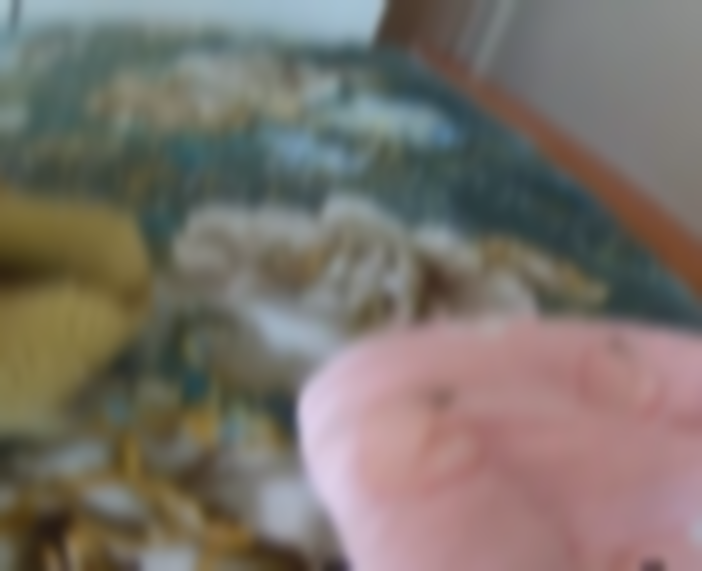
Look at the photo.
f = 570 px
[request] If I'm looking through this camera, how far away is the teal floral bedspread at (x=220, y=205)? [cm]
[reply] 42.5 cm
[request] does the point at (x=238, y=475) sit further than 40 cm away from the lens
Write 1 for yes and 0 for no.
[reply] 0
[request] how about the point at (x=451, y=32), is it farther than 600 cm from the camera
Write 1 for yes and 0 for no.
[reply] 0
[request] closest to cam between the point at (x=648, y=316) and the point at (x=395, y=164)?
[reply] The point at (x=648, y=316)
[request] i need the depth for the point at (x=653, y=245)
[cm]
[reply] 59.1 cm
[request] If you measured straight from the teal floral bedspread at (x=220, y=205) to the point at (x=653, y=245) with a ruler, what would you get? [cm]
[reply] 47.1 cm
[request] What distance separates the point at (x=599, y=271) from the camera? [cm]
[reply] 48.3 cm
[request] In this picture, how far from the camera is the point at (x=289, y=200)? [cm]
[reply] 45.5 cm
